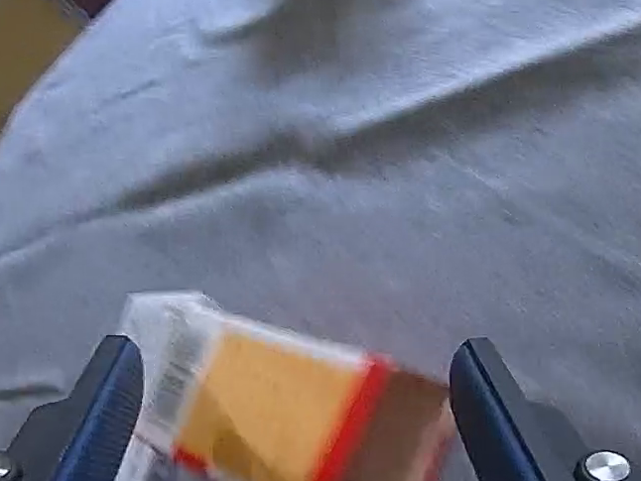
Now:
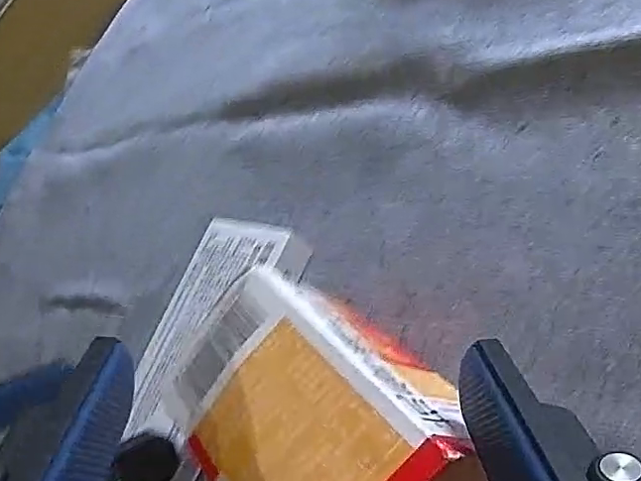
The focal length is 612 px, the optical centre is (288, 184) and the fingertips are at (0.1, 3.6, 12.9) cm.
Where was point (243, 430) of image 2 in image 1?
[220, 420]
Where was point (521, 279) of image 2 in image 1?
[398, 293]
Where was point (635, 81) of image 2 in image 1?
[470, 121]
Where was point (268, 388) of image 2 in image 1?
[228, 383]
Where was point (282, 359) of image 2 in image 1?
[232, 359]
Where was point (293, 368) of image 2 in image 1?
[243, 362]
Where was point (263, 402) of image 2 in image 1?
[228, 394]
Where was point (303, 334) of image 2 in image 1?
[243, 336]
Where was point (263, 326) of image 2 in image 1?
[210, 342]
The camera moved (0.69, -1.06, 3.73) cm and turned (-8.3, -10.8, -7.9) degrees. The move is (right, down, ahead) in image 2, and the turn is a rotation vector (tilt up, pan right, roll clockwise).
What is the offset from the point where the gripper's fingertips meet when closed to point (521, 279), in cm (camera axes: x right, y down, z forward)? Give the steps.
Same point in image 1: (398, 293)
Lens distortion: large, but it mostly cancels out here
Without the rotation = (398, 293) rotated by (8.3, 10.8, 7.9) degrees = (509, 229)
Disparity in y = 229 - 279 = -50 px
Pixels from centre = 229 - 184 = 45 px
Depth = (focal length · move down - pixels from centre · move ahead) / disparity = (612 · (-1.06) - 45 · 3.73) / (-50) = (-648.72 - 167.85) / (-50) = -816.57 / (-50) = 16.3 cm
Right of the camera ≈ 6.6 cm
Down from the camera ≈ 2.7 cm
Offset = (right, down, depth) - fingertips = (6.6, 2.7, 16.3) - (0.1, 3.6, 12.9) = (6.5, -0.9, 3.4) cm
Is that point where the fingertips would close? no
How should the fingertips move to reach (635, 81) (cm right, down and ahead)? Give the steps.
Same point in image 1: (470, 121)
Lens distortion: too large to triangulate
Depth by eye ≈ 16.1 cm
Right of the camera ≈ 10.5 cm
Down from the camera ≈ -3.1 cm
Offset = (right, down, depth) - fingertips = (10.5, -3.1, 16.1) - (0.1, 3.6, 12.9) = (10.4, -6.7, 3.2) cm
Is that point where the fingertips would close? no
